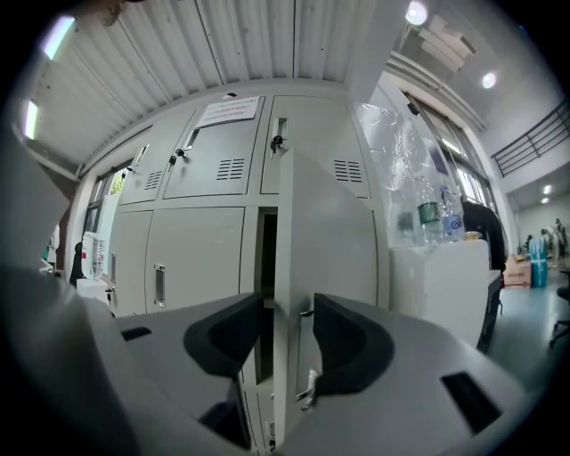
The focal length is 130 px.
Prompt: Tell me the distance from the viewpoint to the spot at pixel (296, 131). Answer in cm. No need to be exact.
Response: about 33 centimeters

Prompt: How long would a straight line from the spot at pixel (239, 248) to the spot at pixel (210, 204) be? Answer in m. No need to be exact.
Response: about 0.13 meters

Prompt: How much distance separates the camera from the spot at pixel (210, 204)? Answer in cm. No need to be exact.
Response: about 29 centimeters

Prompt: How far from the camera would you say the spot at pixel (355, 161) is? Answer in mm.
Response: about 308 millimeters

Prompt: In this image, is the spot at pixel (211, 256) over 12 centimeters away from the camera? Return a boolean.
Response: true

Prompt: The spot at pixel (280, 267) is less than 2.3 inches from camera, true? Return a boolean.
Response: false

